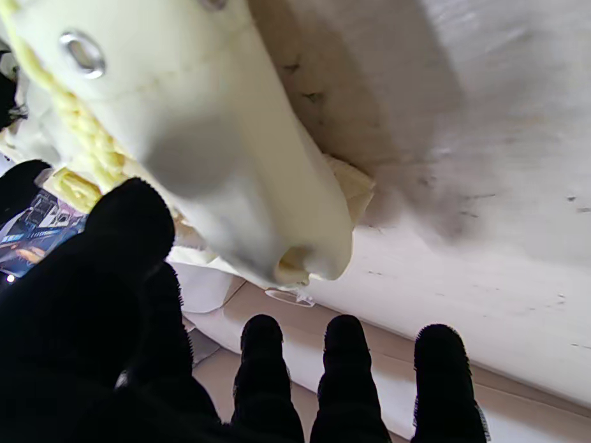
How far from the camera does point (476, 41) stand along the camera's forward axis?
80 mm

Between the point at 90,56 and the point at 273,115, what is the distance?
4.7 cm

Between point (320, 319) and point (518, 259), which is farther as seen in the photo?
point (320, 319)

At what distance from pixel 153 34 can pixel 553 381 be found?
1.109 ft

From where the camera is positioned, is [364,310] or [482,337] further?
[364,310]

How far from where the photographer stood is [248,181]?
0.332 feet

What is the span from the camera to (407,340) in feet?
1.33

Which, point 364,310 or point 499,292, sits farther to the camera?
point 364,310

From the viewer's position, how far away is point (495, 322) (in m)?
0.23

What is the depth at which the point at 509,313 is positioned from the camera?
0.20 meters

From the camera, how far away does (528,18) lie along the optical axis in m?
0.07

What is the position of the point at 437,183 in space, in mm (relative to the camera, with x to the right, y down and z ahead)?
(54, -14, 134)

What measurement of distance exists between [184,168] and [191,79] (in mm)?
27

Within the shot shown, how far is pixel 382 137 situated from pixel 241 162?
5.6cm

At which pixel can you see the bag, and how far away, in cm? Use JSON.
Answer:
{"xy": [193, 118], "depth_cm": 9.0}

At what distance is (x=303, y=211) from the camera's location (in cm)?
11.5

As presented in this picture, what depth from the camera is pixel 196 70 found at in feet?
0.27

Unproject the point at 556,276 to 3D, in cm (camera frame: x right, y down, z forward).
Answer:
(10.8, 2.3, 14.6)
